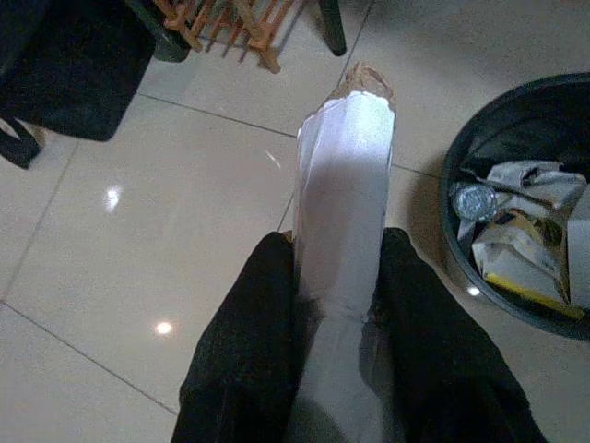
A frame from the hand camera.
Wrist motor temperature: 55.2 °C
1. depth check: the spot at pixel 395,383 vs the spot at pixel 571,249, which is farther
The spot at pixel 571,249
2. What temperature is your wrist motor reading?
55.2 °C
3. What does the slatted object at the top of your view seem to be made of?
It seems to be made of wood.
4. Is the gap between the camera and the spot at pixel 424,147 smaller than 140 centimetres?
Yep
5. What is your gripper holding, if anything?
It is holding a long whitish piece with a ragged brown end, which looks like cardboard, between its two dark fingers.
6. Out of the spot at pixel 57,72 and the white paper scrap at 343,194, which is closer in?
The white paper scrap at 343,194
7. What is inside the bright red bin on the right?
The bin is black, and holds rubbish.
